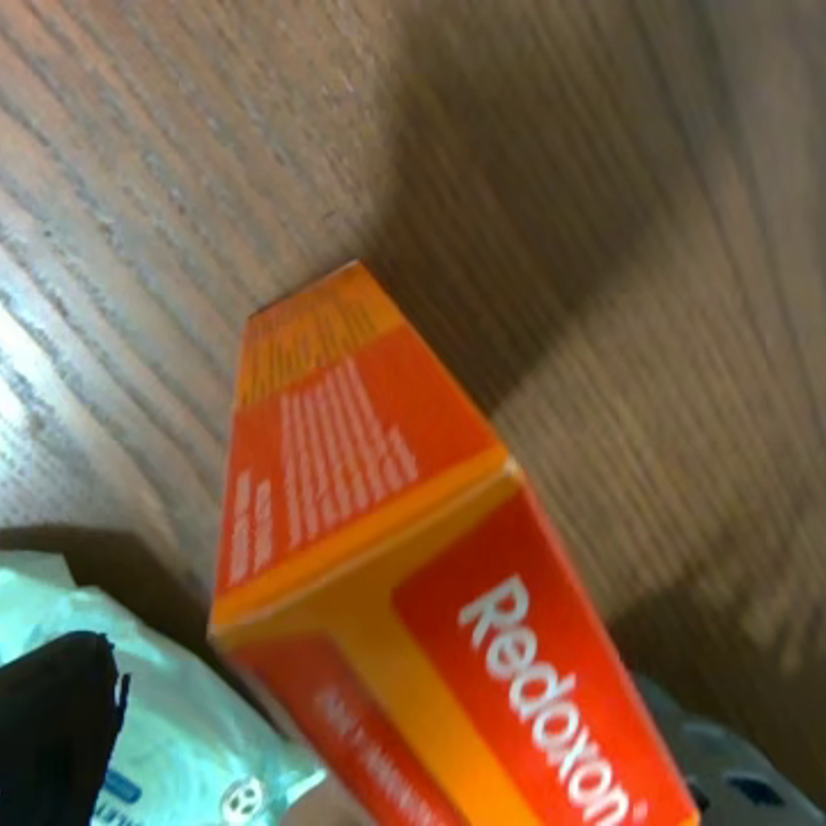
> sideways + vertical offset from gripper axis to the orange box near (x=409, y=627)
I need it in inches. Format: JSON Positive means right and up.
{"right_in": -0.3, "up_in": 0.6}
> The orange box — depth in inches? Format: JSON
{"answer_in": 3.2}
